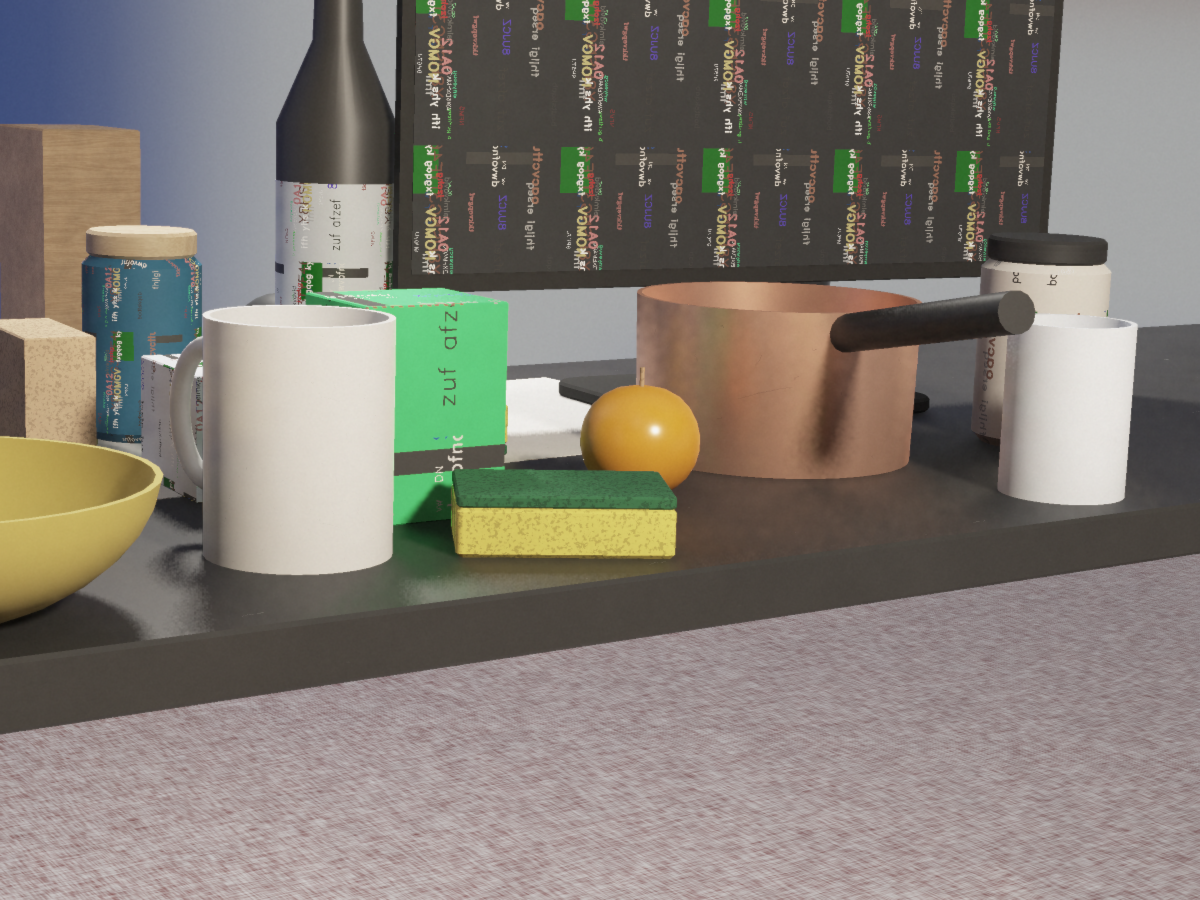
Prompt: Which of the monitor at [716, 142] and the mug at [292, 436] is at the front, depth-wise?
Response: Comparing the monitor at [716, 142] with the mug at [292, 436], the nearer to the camera is the mug.

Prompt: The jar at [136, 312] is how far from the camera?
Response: As far as I can tell, the jar at [136, 312] is 4.1 feet from the camera.

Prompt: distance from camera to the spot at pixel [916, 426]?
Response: From where the picture was taken, the spot at pixel [916, 426] is about 4.7 feet away.

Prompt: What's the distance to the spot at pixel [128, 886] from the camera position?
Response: Seen from the camera, the spot at pixel [128, 886] lies at a depth of 9.9 feet.

